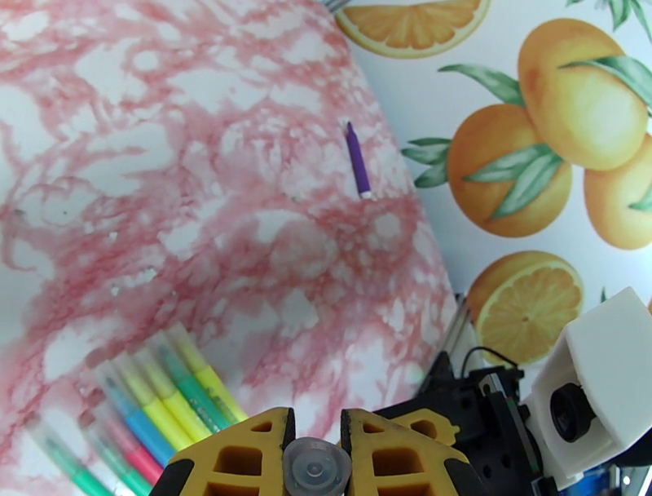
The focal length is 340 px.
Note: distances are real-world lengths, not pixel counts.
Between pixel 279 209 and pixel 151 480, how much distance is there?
0.27 meters

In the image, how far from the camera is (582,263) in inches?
21.26

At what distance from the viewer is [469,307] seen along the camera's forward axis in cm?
71.3

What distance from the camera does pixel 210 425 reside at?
0.21 m

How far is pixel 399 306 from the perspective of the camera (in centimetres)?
47.1

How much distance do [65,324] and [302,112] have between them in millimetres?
357

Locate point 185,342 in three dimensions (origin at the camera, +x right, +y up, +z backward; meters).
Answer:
(-0.090, -0.061, -0.217)

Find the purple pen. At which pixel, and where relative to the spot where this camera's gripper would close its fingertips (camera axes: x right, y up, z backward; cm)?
[357,160], offset (5.1, 17.4, -37.4)

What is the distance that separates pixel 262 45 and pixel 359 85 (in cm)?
24.7

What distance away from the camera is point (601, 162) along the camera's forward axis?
17.99 inches

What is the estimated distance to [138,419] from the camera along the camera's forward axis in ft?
0.56

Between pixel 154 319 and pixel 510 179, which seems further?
pixel 510 179

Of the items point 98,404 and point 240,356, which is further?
point 240,356

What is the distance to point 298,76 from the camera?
43.0 cm

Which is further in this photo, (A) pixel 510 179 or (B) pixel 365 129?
(A) pixel 510 179

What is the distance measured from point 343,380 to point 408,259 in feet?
0.83

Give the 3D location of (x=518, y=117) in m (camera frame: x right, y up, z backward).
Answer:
(0.378, 0.254, -0.532)

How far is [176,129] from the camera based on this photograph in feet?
0.86
